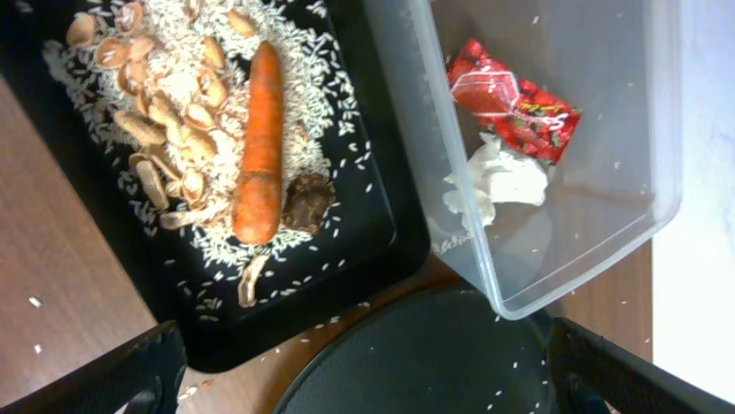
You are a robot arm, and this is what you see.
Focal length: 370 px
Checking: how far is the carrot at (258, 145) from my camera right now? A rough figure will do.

23 cm

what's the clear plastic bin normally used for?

It's normally used for storing or sorting items.

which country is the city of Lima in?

Peru

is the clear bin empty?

No, there's a red wrapper and a crumpled white piece in it.

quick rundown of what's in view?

A black tray with rice, peanut shells, a carrot and a brown lump, a clear bin with a red wrapper and a crumpled white piece, a round black object, and dark gripper fingers at the bottom edge.

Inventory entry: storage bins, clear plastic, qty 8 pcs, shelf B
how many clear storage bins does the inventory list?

It lists 8 pcs.

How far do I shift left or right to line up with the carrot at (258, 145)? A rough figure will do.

left 7 cm

